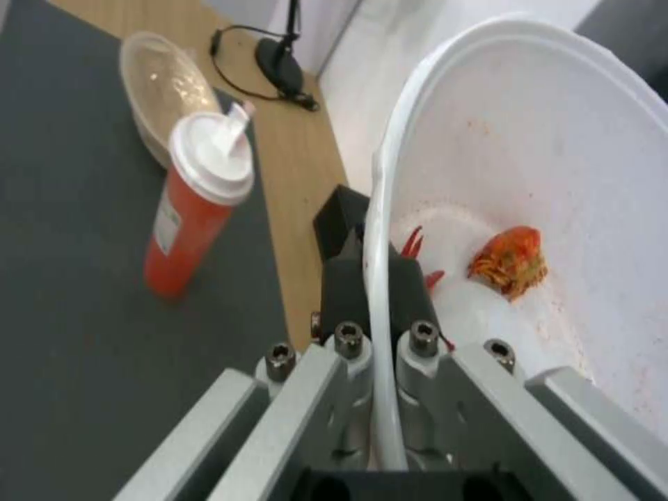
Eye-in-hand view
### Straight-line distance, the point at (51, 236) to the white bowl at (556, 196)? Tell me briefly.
roughly 50.7 centimetres

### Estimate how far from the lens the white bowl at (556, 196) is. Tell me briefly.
19.9 centimetres, roughly.

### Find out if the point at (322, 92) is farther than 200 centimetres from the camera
Nope

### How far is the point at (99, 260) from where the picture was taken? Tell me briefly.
Approximately 41.7 centimetres.

